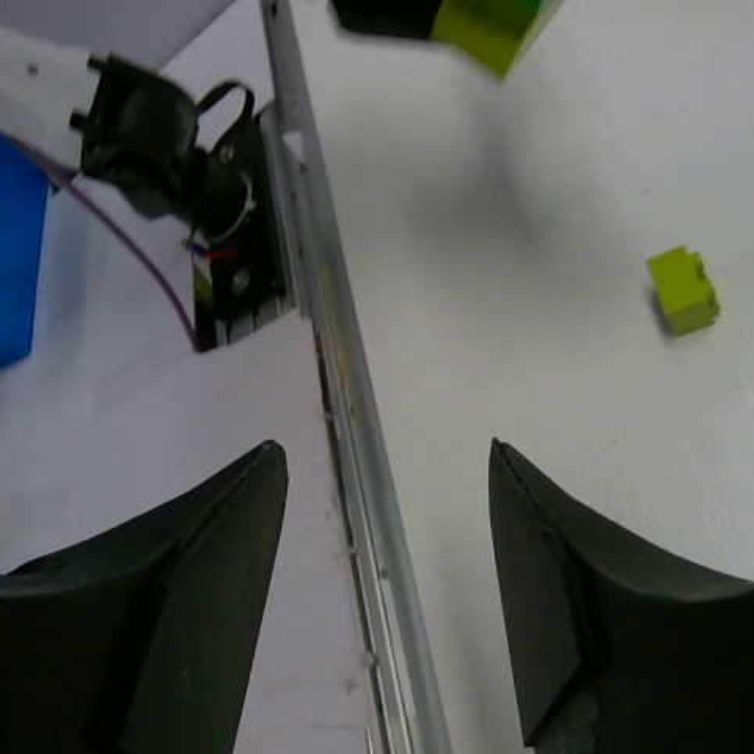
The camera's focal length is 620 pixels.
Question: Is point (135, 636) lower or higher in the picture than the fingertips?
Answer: lower

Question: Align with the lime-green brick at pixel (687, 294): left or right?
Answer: right

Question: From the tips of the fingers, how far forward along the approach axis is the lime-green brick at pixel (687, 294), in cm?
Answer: 13.4 cm

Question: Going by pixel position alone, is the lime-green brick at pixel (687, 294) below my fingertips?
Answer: no

